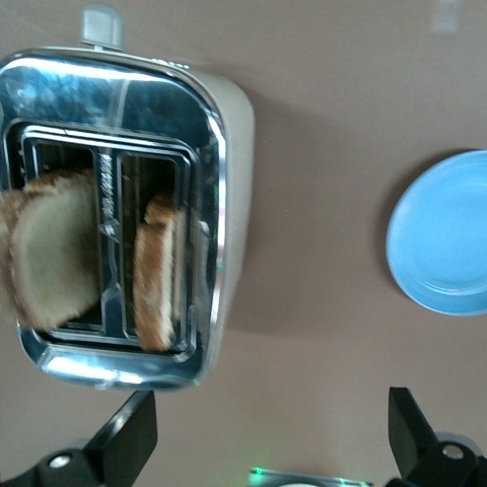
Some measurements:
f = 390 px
> Gripper's trailing side when heading for the toaster, camera view: left or right? Format: JSON
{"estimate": "right"}
> Would the toaster survive a crop that discards everything to the right of the gripper? Format: JSON
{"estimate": "yes"}
